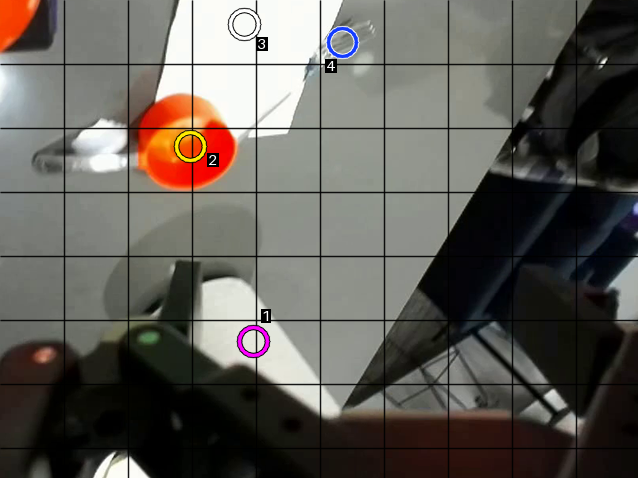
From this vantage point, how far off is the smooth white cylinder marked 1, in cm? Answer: 60.8
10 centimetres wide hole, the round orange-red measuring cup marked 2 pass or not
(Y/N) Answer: Y
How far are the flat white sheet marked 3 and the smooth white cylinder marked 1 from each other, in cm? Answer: 32.2
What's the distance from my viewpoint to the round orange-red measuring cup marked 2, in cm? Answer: 46.6
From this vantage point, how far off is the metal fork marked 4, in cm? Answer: 51.8
